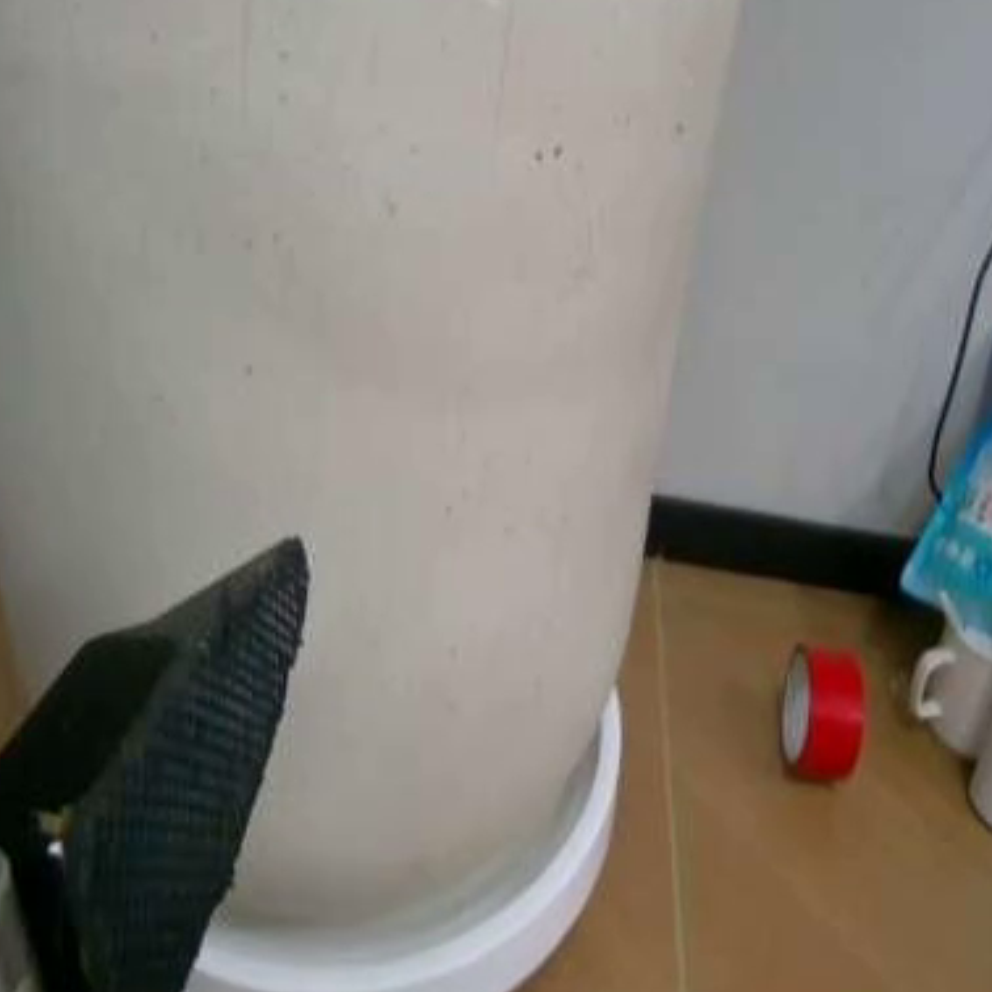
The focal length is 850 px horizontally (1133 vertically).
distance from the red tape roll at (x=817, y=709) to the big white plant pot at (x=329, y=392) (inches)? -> About 21.5 inches.
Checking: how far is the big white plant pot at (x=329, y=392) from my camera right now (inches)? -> Looks like 12.9 inches.
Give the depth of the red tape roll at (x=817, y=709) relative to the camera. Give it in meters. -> Somewhere near 0.754 meters.
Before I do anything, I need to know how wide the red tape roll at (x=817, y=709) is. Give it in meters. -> Best guess: 0.076 meters.
